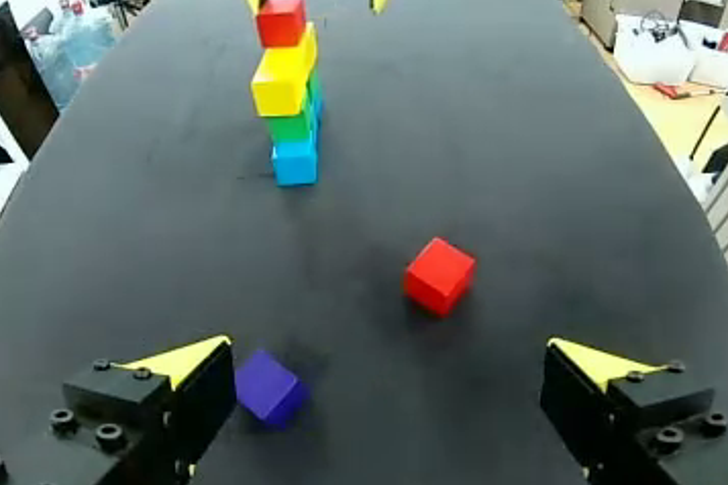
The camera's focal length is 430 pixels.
Q: If a printer prints this photo starting from its top edge, which of the placed yellow cube at (x=278, y=86) or the red cube at (x=441, y=272) gets printed first?
A: the placed yellow cube
Q: Which is horizontally closer to the right edge of the image, the red cube at (x=441, y=272) or the placed yellow cube at (x=278, y=86)?
A: the red cube
Q: Switching this landscape shot to portrait by rotating it 90 degrees to the right, is the red cube at (x=441, y=272) above or below the placed yellow cube at (x=278, y=86)?
A: below
Q: With y measured upward from the image's bottom edge, which of the small purple cube at (x=270, y=388) or the red cube at (x=441, y=272) comes first when sorting by y ascending?
A: the small purple cube
Q: Does a band rising from the image's bottom edge touch the placed yellow cube at (x=278, y=86) before it touches the small purple cube at (x=270, y=388)?
A: no
